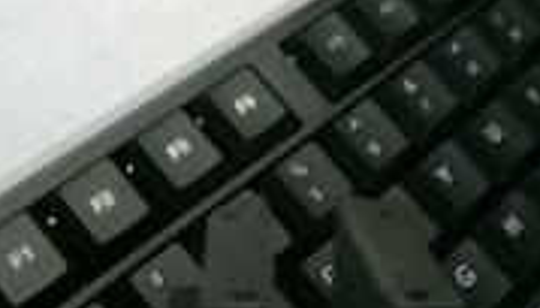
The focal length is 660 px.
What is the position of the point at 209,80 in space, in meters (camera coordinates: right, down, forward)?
(-0.014, -0.016, 0.147)

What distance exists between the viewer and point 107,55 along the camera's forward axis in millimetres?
167

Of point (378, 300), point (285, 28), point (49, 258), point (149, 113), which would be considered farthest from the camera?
point (285, 28)

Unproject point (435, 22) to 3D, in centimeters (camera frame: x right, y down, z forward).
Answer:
(4.2, -3.3, 17.2)

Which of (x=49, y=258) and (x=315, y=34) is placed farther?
(x=315, y=34)

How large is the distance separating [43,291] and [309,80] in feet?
0.251

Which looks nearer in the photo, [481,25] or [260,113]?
[260,113]

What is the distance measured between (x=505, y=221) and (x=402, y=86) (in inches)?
1.53

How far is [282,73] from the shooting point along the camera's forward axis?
153 millimetres

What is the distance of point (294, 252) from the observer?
0.437ft

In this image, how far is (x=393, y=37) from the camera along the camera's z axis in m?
0.162

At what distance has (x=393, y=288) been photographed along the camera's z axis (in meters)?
0.076

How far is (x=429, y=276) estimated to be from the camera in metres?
0.079

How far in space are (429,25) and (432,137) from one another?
3.2 centimetres

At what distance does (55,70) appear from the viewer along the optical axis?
161 mm

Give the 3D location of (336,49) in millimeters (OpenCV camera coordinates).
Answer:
(15, -24, 156)

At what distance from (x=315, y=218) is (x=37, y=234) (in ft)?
0.180

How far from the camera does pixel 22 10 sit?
167 millimetres

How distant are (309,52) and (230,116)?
27 millimetres

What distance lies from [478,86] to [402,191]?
0.038m

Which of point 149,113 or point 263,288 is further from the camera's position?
point 149,113

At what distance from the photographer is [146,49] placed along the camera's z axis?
0.559 feet

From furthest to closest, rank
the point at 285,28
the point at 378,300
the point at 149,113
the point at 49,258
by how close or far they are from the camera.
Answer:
1. the point at 285,28
2. the point at 149,113
3. the point at 49,258
4. the point at 378,300
